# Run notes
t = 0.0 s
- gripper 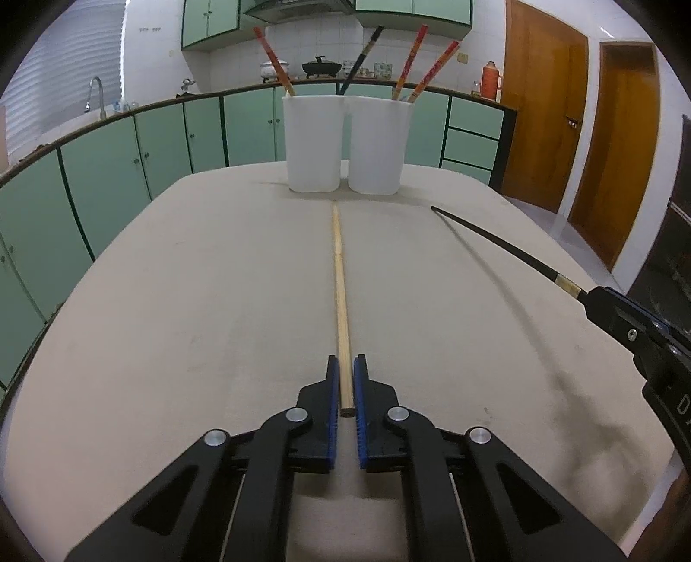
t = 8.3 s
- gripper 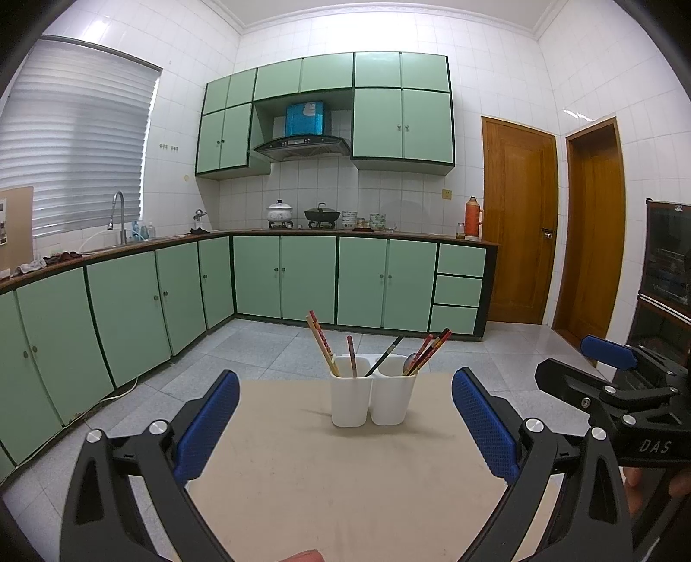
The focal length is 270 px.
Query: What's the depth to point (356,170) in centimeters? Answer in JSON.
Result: {"value_cm": 225.4}
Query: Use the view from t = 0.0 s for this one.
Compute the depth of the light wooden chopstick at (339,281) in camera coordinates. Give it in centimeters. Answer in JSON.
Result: {"value_cm": 17.9}
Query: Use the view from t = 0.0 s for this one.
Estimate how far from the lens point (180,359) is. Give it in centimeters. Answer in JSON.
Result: {"value_cm": 12.7}
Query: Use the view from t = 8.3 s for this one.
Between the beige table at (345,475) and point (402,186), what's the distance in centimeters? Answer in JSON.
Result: {"value_cm": 231.3}
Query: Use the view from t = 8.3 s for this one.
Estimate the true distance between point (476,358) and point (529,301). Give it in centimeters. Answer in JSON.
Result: {"value_cm": 118.8}
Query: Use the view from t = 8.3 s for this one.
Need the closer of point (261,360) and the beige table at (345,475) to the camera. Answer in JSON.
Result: {"value": "beige table at (345,475)"}
